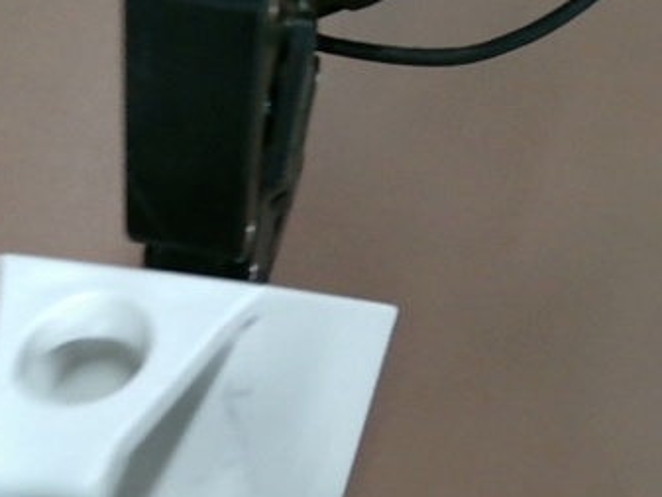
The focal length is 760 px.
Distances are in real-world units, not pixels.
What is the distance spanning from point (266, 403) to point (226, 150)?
70mm

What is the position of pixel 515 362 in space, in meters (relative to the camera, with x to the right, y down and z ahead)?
(0.144, 0.091, 0.616)

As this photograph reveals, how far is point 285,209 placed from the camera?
251 millimetres

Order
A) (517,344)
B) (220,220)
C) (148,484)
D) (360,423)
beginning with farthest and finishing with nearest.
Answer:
1. (517,344)
2. (220,220)
3. (360,423)
4. (148,484)

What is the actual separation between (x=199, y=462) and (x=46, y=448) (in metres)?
0.041

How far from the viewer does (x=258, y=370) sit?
172 millimetres

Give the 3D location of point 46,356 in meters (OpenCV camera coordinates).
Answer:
(-0.059, 0.022, 0.150)

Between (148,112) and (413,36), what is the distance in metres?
0.499

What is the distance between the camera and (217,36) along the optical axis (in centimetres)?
19.3

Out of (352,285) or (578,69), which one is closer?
(352,285)

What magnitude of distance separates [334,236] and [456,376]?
0.469 feet

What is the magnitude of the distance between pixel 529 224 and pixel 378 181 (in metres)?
0.132

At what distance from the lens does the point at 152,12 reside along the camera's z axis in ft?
0.622

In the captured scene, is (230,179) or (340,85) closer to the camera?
(230,179)

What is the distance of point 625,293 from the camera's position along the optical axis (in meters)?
0.662

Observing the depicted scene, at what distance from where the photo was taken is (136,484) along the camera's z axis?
5.81 inches

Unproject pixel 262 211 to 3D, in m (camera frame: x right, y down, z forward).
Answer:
(-0.020, -0.011, 0.223)

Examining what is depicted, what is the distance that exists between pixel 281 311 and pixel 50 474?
0.211 feet

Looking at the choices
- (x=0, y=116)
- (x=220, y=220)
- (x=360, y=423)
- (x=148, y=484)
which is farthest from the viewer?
(x=0, y=116)

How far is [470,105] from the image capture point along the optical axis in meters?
0.664

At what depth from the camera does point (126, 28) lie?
0.628ft

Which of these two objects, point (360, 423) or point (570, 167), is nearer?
point (360, 423)

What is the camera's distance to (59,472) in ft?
0.430
